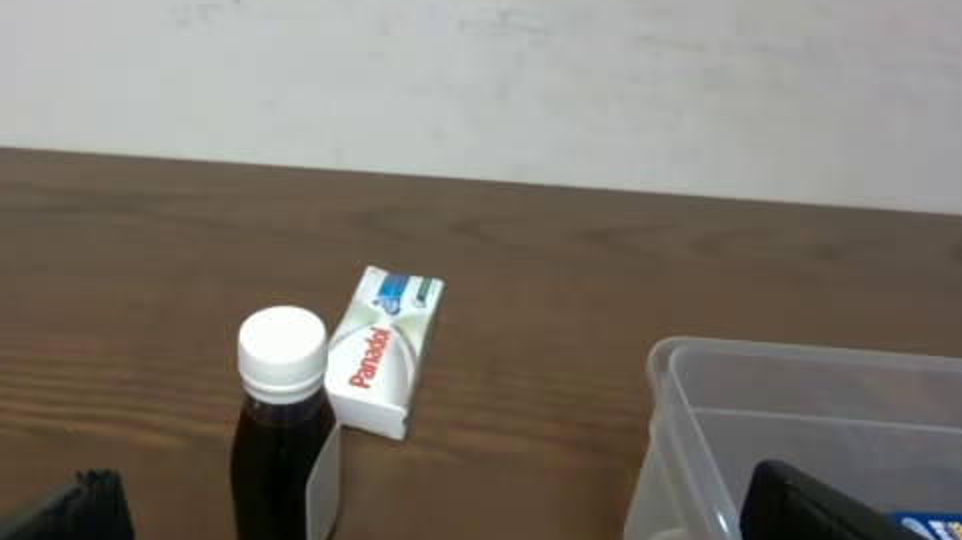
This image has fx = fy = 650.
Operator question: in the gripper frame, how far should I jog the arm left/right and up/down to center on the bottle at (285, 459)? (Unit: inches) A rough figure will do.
left by 2, then down by 3
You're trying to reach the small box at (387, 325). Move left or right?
left
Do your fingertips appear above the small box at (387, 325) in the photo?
Nope
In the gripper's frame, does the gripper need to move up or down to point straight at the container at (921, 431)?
down
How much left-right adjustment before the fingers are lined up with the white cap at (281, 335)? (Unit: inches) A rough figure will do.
left by 2
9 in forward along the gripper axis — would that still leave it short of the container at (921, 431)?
Nope
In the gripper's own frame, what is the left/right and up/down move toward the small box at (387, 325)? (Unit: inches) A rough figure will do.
left by 1, then down by 5
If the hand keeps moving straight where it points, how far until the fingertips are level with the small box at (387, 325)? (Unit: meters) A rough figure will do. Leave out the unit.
0.24
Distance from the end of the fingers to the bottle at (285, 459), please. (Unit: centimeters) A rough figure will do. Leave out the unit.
14
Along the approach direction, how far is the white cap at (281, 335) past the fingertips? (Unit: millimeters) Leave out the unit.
115
